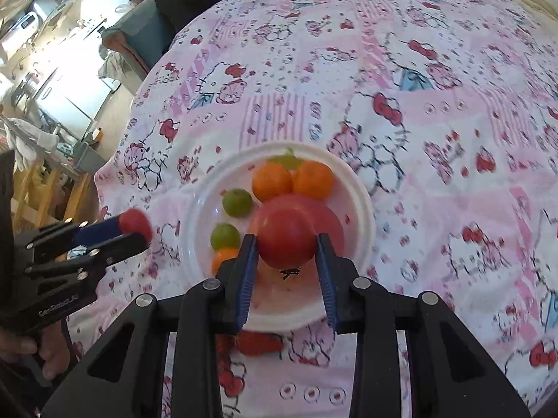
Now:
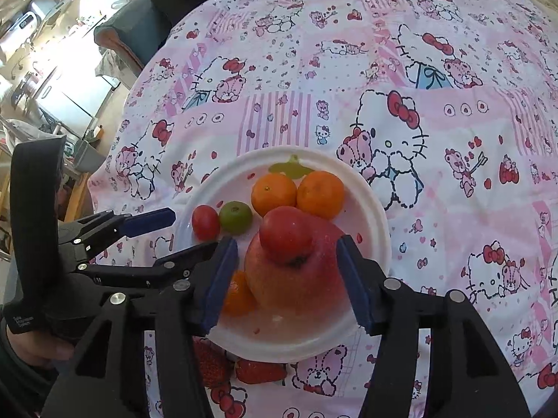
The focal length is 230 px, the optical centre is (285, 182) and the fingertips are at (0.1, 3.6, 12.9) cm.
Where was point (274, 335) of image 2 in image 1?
[271, 306]
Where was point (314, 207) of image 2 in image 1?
[307, 191]
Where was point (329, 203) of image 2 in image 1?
[321, 188]
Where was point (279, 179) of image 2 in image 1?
[276, 169]
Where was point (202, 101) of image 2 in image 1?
[207, 102]
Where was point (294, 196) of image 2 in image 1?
[290, 183]
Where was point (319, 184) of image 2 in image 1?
[312, 173]
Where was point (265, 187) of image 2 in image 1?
[264, 176]
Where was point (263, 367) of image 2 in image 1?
[260, 338]
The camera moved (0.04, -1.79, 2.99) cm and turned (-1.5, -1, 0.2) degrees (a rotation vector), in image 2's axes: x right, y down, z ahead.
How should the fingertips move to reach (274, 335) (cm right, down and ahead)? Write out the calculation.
Match in image 1: (271, 306)
Lens distortion: too large to triangulate
Depth ≈ 16.1 cm
Right of the camera ≈ -1.0 cm
Down from the camera ≈ 12.8 cm
From the fingertips = (right, down, depth) - fingertips = (-1.0, 12.8, 16.1) - (0.1, 3.6, 12.9) = (-1.1, 9.2, 3.2) cm
Would the fingertips close on that exact spot? no
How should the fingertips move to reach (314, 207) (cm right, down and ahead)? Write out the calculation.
Match in image 1: (307, 191)
Lens distortion: small
Corrected for the turn = (307, 191) rotated by (1.5, 1, -0.2) degrees = (311, 185)
Parallax in y = 185 - 207 = -22 px
Pixels from centre = 185 - 182 = 3 px
Depth = (focal length * move down - pixels from centre * move ahead) / parallax = (230 * (-1.79) - 3 * 2.99) / (-22) = (-411.7 - 8.97) / (-22) = -420.67 / (-22) = 19.1 cm
Right of the camera = (x - centre x) * depth / focal length = (314 - 285) * 19.1 / 230 = 2.4 cm
Down from the camera = (y - centre y) * depth / focal length = (207 - 182) * 19.1 / 230 = 2.1 cm
From the fingertips = (right, down, depth) - fingertips = (2.4, 2.1, 19.1) - (0.1, 3.6, 12.9) = (2.3, -1.5, 6.2) cm
Would the fingertips close on that exact spot? no
